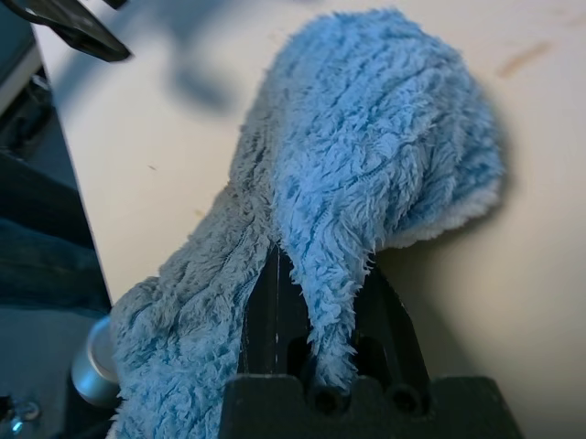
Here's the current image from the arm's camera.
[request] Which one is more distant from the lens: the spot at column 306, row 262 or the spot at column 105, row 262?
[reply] spot at column 105, row 262
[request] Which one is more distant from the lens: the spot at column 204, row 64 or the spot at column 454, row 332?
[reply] spot at column 204, row 64
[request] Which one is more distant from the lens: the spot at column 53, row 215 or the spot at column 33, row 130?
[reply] spot at column 33, row 130
